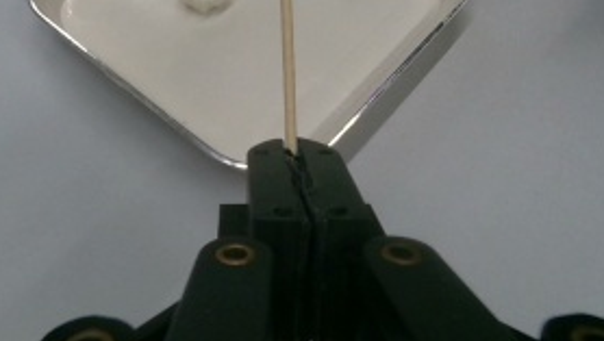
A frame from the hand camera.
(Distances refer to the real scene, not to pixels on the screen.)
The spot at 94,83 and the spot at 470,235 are 6.0 inches apart.
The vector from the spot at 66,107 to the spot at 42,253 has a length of 2.4 inches.
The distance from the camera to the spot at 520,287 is 6.4 inches.
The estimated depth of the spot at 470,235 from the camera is 6.7 inches.
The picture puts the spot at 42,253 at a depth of 5.8 inches.
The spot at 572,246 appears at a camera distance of 6.8 inches.
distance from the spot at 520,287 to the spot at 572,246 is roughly 1.0 inches
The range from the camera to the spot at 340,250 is 3.2 inches.
